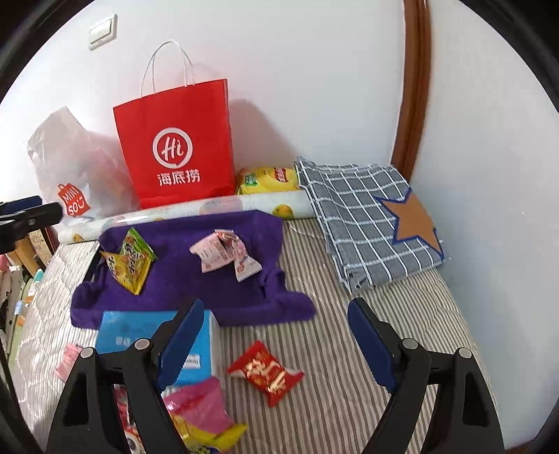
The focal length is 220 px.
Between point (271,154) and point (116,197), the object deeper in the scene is point (271,154).
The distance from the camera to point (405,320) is 26.5 cm.
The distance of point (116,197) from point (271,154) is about 39.2 cm.
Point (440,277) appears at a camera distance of 32.6 cm.
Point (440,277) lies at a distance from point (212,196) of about 49.2 cm.
